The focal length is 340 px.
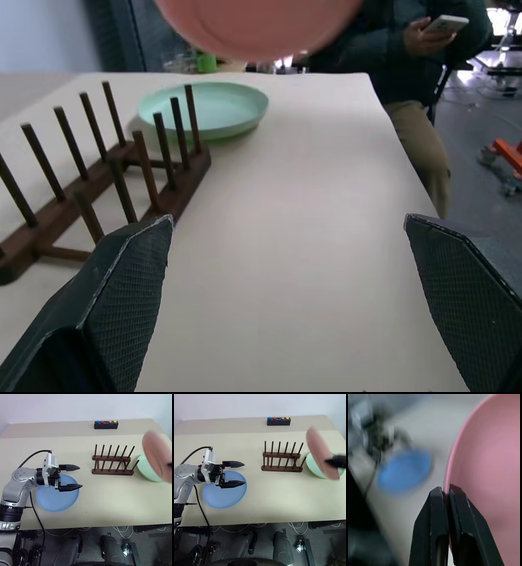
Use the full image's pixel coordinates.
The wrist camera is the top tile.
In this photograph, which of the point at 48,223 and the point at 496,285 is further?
the point at 48,223

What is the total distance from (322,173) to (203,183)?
13.4 cm

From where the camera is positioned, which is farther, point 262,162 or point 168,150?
point 262,162

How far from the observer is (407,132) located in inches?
35.93

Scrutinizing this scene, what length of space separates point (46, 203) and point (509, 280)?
14.51 inches

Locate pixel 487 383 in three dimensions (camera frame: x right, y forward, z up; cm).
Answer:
(4.6, 6.6, -3.8)

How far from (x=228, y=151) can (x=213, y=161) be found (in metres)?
0.029

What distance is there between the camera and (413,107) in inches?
37.76

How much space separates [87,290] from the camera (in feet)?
0.203

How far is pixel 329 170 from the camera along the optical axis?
0.382 metres

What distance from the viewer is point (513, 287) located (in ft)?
0.202

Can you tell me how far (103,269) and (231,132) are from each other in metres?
0.384

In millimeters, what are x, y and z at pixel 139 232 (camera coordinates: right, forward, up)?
(-30, 81, -9)

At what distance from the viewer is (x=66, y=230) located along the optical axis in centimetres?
31.4

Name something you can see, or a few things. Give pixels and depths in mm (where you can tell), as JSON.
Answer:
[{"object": "person", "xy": [410, 68]}, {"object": "phone", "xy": [446, 23], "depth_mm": 787}]

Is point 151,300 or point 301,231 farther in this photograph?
point 301,231

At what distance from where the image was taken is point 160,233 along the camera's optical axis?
9.3cm

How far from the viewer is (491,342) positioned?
65 millimetres
